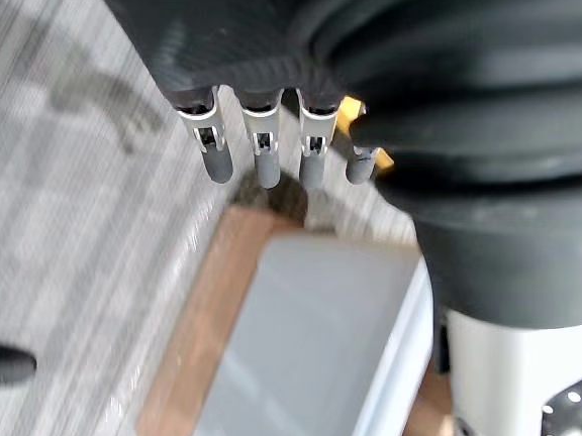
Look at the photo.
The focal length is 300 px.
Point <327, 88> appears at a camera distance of 8.3 cm.
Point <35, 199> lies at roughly 45.3 cm from the camera.
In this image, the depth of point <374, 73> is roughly 5.4 cm.
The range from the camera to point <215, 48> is 7.1 cm.
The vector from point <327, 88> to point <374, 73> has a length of 3.1 cm.
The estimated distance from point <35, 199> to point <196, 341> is 34.7 cm.
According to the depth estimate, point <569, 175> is 4.1 cm from the camera.
